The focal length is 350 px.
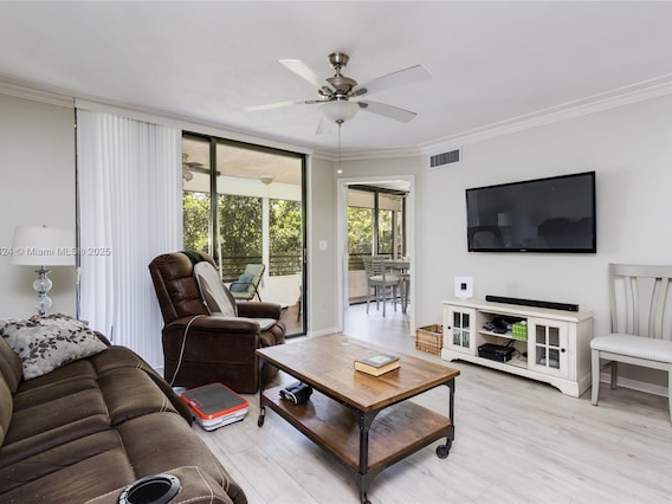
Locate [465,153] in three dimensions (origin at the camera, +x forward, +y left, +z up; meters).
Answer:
(3.96, -1.47, 1.12)

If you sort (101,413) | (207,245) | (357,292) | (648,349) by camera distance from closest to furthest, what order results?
1. (101,413)
2. (648,349)
3. (207,245)
4. (357,292)

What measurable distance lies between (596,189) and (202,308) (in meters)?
3.59

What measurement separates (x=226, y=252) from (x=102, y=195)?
4.21 ft

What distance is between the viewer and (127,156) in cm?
321

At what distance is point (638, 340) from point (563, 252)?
0.92 meters

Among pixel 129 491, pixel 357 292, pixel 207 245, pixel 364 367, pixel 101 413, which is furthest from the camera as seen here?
pixel 357 292

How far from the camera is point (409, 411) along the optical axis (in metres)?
2.08

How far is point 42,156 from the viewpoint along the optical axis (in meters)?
2.81

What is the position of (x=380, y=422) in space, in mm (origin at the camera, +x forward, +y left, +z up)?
(1954, -249, -956)

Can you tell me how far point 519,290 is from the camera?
3.52 metres

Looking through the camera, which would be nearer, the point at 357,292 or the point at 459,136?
the point at 459,136

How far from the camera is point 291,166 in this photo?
4529mm

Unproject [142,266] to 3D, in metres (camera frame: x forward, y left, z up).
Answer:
(3.32, 1.83, -0.14)

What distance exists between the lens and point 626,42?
83.6 inches

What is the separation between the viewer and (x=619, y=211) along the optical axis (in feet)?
9.49

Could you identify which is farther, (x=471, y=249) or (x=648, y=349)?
(x=471, y=249)

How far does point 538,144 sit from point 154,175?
12.2 ft

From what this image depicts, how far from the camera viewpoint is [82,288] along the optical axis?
301 cm

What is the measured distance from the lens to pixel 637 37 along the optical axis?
2.08 metres

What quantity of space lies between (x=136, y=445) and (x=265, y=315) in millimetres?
2183

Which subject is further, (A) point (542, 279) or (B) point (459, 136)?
(B) point (459, 136)

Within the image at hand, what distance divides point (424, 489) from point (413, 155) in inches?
146
